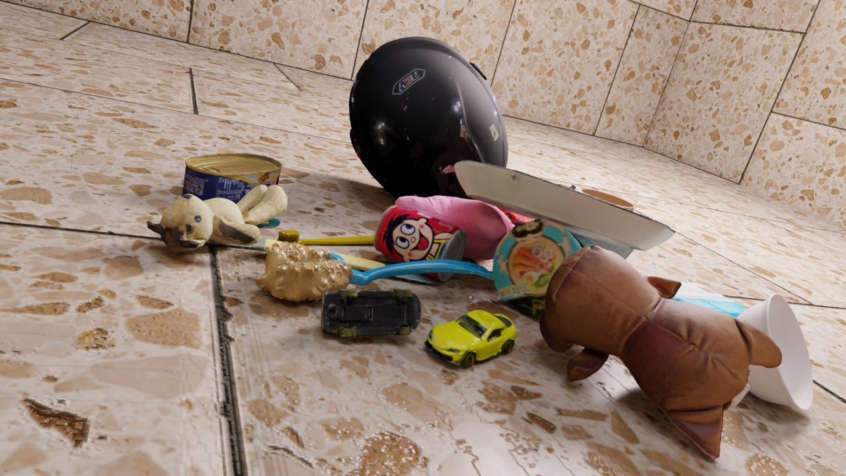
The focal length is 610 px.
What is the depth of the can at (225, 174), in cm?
78.5
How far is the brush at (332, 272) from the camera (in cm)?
61.8
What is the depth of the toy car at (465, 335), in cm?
56.2
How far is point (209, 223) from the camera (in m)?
0.606
